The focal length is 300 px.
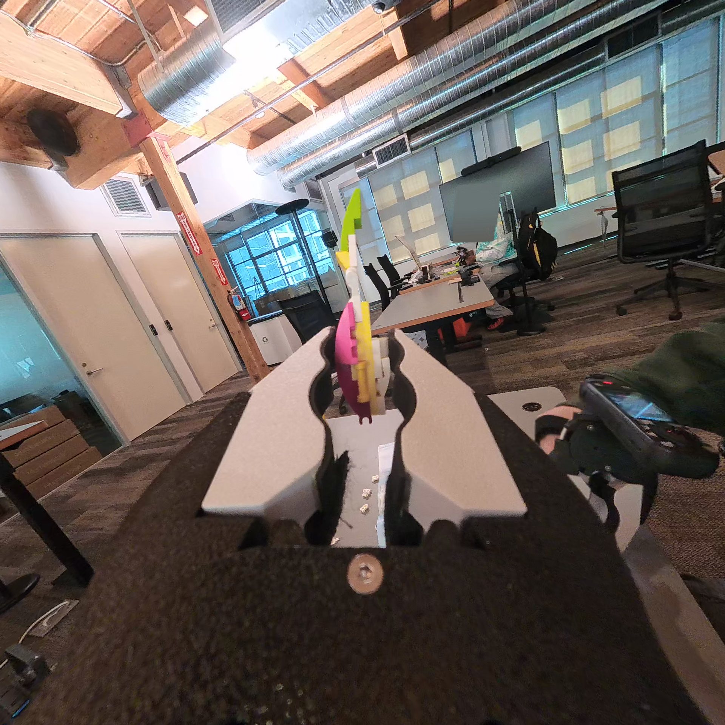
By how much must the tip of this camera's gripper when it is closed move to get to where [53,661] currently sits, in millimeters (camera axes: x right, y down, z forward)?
(-1246, 1220, 1074)

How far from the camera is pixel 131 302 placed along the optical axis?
3886 millimetres

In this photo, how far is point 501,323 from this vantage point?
3.11 meters

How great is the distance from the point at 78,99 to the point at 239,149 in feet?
7.23

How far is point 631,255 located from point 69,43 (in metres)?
4.78

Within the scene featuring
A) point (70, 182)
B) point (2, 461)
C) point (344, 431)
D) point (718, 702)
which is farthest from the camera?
point (70, 182)

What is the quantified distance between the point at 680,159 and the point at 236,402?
112.90 inches

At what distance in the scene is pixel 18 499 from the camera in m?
1.37

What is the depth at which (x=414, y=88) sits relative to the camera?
3.76 meters

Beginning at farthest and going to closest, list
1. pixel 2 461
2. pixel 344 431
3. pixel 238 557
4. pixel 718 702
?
pixel 2 461 > pixel 344 431 > pixel 718 702 > pixel 238 557

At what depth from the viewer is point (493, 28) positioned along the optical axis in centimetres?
329.1

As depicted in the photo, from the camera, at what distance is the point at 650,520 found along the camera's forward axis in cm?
99.4

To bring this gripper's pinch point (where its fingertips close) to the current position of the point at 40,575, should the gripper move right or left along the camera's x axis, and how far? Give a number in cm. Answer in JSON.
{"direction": "left", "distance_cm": 188.3}

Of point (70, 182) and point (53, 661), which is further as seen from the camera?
point (70, 182)

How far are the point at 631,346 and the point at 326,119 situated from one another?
4.33 m

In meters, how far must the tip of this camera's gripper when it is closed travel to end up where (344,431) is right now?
0.65

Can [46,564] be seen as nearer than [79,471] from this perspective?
Yes

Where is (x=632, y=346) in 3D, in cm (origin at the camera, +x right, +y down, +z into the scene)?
(177.0, -10.5, 199.3)

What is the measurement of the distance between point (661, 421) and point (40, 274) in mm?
4677

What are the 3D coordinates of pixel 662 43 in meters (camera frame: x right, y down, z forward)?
(4.746, -5.044, 4.806)

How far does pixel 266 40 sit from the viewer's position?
6.498 ft

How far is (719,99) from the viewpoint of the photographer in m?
4.71

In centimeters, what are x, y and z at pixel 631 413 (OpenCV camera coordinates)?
(22.4, 4.3, 25.4)

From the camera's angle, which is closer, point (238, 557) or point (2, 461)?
point (238, 557)

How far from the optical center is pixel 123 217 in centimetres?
395.3

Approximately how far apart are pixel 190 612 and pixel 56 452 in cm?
426.5

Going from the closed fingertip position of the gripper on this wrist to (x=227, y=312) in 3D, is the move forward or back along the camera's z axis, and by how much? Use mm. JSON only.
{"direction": "forward", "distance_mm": 3431}
